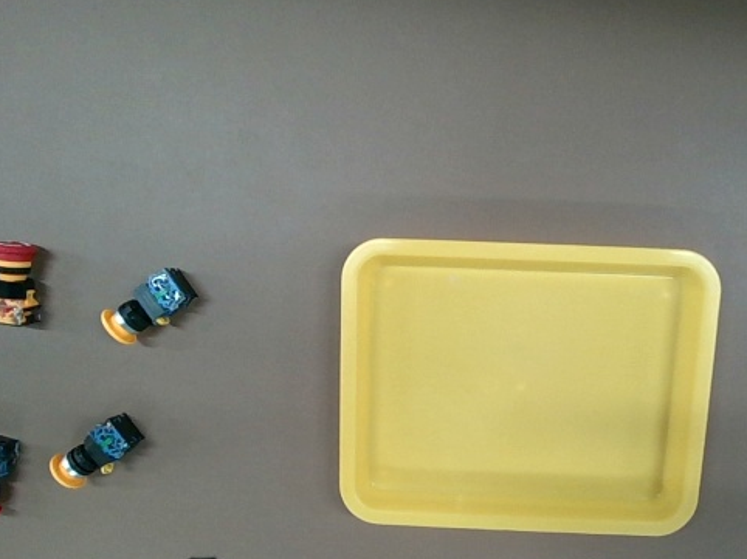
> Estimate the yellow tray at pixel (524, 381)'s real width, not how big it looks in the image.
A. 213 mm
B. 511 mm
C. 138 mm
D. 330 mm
D. 330 mm
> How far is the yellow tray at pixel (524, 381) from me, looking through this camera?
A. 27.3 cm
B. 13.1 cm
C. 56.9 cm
C. 56.9 cm
